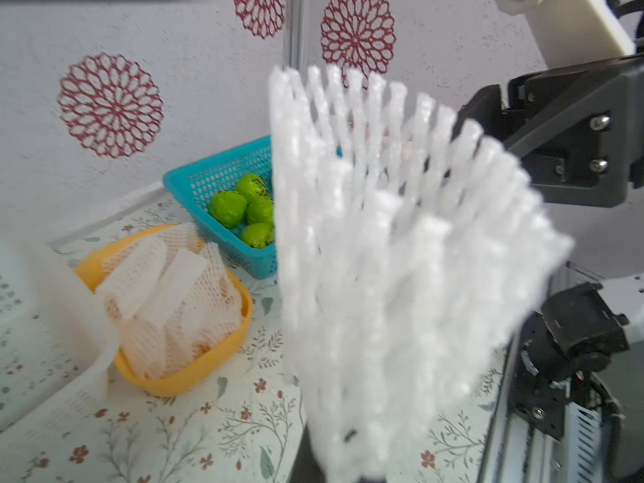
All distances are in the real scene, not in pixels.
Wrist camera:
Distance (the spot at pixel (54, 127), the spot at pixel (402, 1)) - 66 cm.
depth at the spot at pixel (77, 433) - 35 cm.
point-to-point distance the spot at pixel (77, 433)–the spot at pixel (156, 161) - 48 cm.
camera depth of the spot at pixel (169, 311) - 37 cm.
